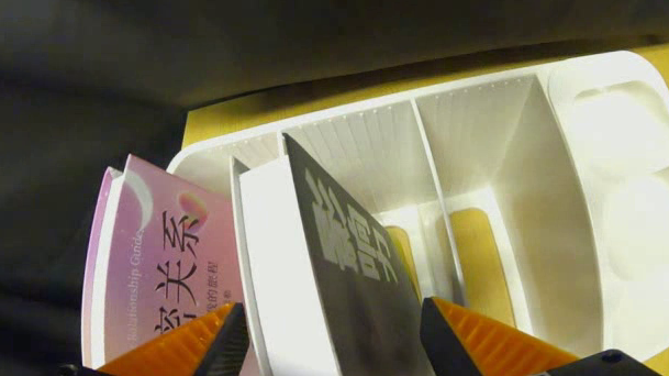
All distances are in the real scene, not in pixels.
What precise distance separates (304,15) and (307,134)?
125 millimetres

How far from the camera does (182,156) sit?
22.7 cm

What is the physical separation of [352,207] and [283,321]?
0.106 m

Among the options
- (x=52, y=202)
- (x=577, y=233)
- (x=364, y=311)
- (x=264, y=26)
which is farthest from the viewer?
(x=52, y=202)

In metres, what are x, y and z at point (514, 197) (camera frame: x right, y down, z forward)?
(0.175, 0.014, 0.311)

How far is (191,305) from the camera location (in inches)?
7.11

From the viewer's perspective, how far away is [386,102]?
20.9cm

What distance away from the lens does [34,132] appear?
0.305 m

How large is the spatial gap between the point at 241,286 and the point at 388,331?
102 millimetres

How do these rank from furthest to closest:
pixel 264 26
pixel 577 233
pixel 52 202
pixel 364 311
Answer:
pixel 52 202, pixel 264 26, pixel 577 233, pixel 364 311

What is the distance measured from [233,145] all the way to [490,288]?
289 mm

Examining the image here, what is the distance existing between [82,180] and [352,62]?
41.3cm

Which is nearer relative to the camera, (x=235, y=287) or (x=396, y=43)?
(x=235, y=287)

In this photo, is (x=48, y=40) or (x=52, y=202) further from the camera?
(x=52, y=202)

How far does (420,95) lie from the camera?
0.205 metres

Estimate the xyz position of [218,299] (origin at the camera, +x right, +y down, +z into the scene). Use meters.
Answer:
(-0.071, 0.080, 0.199)

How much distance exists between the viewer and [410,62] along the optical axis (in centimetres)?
35.8

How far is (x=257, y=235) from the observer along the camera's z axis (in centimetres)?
13.3

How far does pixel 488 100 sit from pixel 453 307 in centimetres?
15.8

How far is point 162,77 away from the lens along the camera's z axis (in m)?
0.311

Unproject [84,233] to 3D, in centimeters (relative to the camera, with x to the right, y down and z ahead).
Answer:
(-39.4, 9.3, 44.9)

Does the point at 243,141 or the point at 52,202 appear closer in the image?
the point at 243,141

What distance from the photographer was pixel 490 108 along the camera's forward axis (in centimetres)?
22.4
